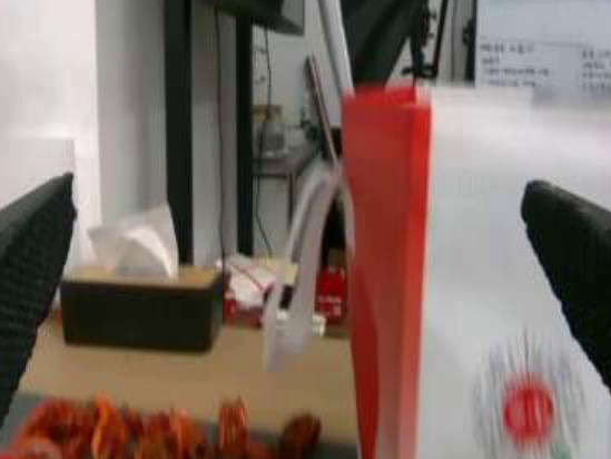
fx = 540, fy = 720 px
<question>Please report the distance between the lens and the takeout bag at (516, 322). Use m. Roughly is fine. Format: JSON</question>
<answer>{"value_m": 0.25}</answer>
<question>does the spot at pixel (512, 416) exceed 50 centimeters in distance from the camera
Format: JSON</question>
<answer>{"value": false}</answer>
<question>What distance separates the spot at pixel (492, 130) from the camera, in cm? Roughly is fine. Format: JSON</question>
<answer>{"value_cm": 24}</answer>
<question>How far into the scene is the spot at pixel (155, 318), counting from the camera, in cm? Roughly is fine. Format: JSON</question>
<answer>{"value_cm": 79}</answer>
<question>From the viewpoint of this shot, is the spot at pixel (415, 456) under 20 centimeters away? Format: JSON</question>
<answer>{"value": false}</answer>
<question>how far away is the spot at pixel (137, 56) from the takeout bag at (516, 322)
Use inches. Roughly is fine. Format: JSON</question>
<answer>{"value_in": 35}</answer>
